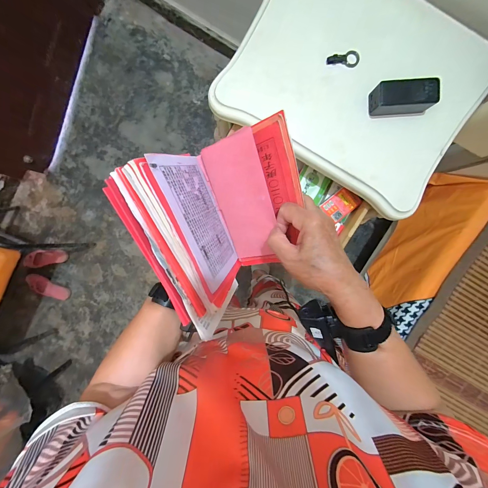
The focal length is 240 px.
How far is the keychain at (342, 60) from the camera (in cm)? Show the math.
Opposite edges: (326, 57), (359, 61)
True size parallel to the image plane ≈ 7.6 cm
Size in pixels = √((359 − 326)² + (61 − 57)²) = 33 px
Distance = focal length × true size ÷ size in pixels = 240 × 7.6 ÷ 33 = 55.3 cm
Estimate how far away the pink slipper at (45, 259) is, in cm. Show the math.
Opposite edges: (22, 261), (68, 255)
True size parallel to the image plane ≈ 23.3 cm
Size in pixels = √((68 − 22)² + (261 − 255)²) = 46 px
Distance = focal length × true size ÷ size in pixels = 240 × 23.3 ÷ 46 = 121.6 cm
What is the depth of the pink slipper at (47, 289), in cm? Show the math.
Opposite edges: (25, 277), (68, 297)
True size parallel to the image plane ≈ 24.3 cm
Size in pixels = √((68 − 25)² + (297 − 277)²) = 47 px
Distance = focal length × true size ÷ size in pixels = 240 × 24.3 ÷ 47 = 124.1 cm
